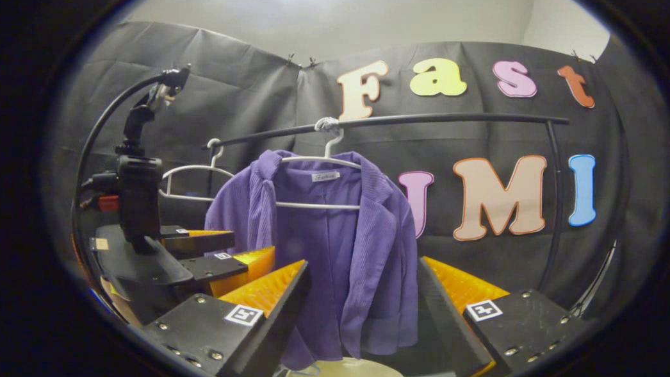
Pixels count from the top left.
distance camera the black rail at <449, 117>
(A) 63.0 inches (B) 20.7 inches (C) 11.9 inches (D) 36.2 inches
C
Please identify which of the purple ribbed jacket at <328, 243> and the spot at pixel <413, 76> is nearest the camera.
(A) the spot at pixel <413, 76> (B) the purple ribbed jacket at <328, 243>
B
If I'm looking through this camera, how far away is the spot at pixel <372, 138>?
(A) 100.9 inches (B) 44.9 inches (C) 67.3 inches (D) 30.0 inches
D
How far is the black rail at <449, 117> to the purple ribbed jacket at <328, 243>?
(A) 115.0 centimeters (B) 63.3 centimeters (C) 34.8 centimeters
C
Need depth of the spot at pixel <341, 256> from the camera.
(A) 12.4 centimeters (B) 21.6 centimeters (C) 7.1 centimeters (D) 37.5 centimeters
D
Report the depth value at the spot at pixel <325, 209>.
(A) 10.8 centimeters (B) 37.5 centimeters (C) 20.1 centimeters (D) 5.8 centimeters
B
